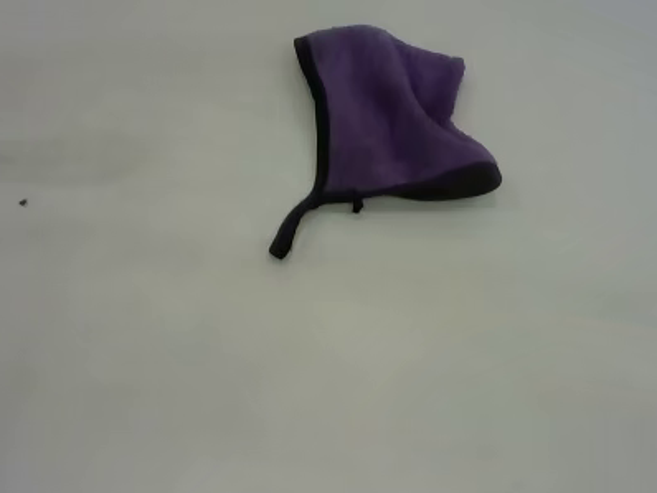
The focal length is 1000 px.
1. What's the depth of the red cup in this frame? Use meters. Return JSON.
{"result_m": null}
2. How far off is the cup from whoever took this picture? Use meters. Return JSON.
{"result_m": null}
3. From this vantage point, how far off is the spot at pixel (x=534, y=101)? Use meters. Return JSON.
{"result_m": 0.618}
4. Say the depth of the rag. Use meters. Return JSON.
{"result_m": 0.591}
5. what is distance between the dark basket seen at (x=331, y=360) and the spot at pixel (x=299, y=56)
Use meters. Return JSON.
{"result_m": null}
